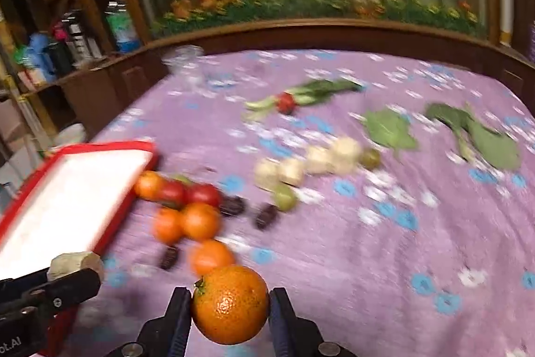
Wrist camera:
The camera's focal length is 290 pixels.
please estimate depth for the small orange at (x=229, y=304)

Looks like 11.0 centimeters.

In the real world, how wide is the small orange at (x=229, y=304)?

It's about 3.1 centimeters across.

